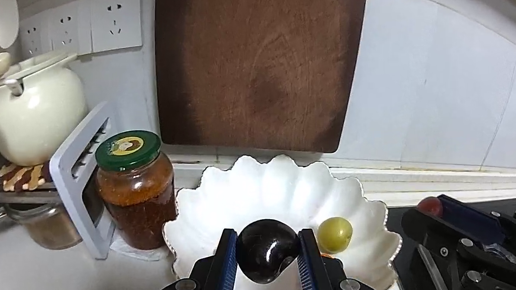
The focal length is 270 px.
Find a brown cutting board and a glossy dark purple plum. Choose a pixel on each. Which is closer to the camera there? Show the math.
Brown cutting board: pixel (261, 22), depth ≈ 29.3 cm
Glossy dark purple plum: pixel (267, 255), depth ≈ 10.7 cm
Comparison: 10.7 < 29.3
Closer: glossy dark purple plum
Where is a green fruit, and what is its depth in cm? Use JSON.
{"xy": [335, 230], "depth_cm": 32.7}
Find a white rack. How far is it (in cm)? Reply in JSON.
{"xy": [80, 177], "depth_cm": 25.3}
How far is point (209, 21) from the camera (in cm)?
28.9
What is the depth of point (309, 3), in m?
0.280
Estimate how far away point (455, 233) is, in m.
0.109
